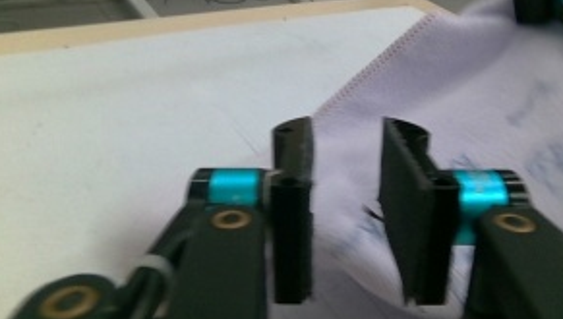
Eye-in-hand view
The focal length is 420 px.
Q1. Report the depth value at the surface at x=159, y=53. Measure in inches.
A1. About 13.2 in

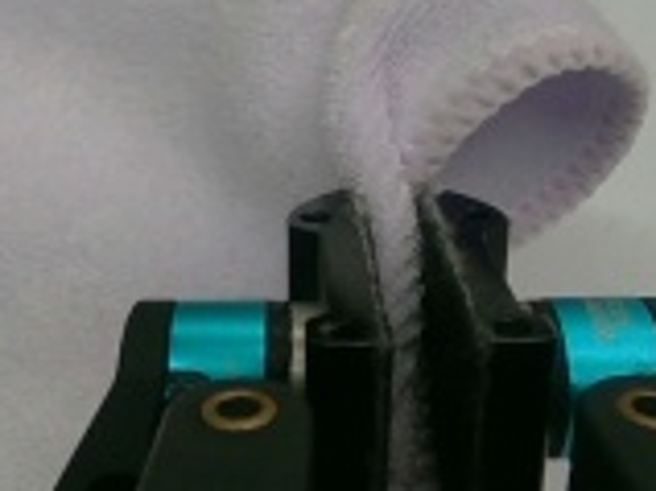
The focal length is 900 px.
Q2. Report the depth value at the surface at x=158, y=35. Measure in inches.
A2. About 6.3 in

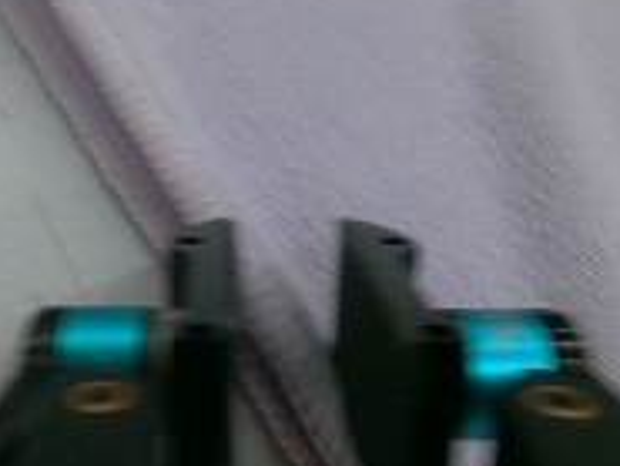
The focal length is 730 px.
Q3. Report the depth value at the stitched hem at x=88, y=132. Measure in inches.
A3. About 5.0 in

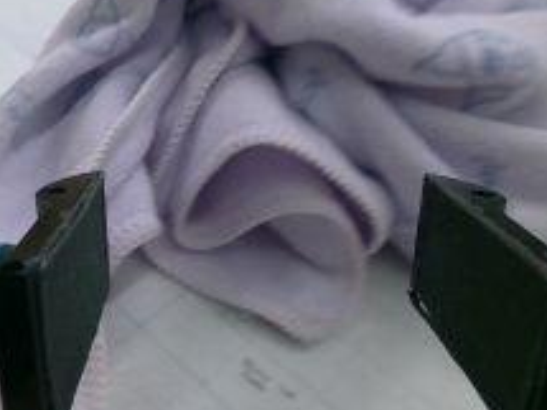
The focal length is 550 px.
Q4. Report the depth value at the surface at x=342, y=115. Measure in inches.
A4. About 6.2 in

